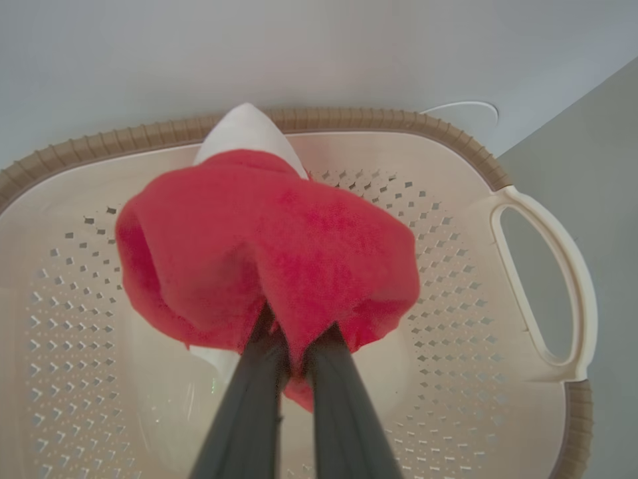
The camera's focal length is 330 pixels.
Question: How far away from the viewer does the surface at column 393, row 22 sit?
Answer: About 13 centimeters

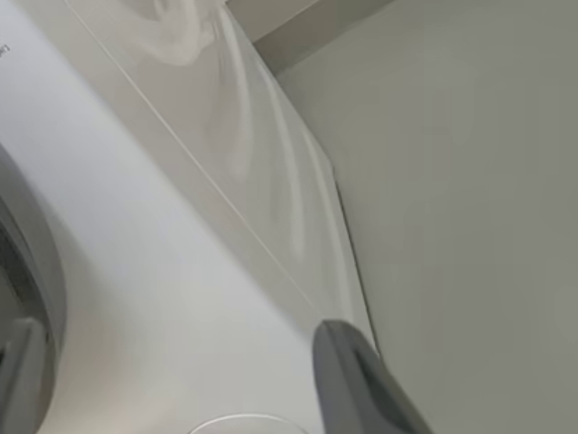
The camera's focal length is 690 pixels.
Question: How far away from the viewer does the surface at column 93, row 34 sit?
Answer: About 38 centimeters

